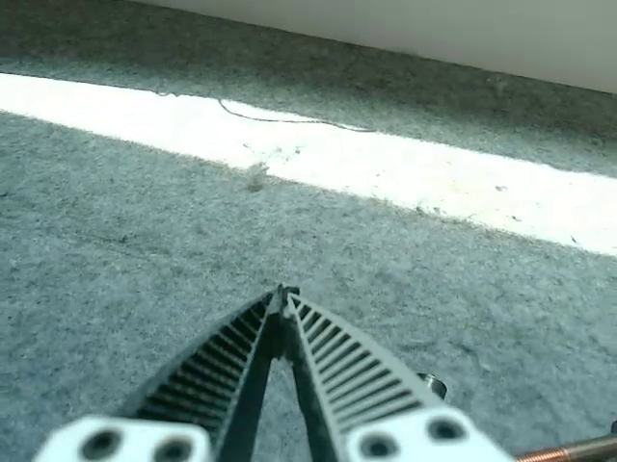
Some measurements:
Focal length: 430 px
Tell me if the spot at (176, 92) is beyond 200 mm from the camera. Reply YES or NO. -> YES
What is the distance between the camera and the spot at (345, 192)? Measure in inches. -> Close to 12.5 in.
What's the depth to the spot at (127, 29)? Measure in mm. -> 421 mm from the camera.
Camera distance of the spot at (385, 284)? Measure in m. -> Looks like 0.272 m.
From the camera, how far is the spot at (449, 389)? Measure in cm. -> 23.5 cm from the camera.
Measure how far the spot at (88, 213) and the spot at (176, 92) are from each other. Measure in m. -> About 0.139 m, straight-line.
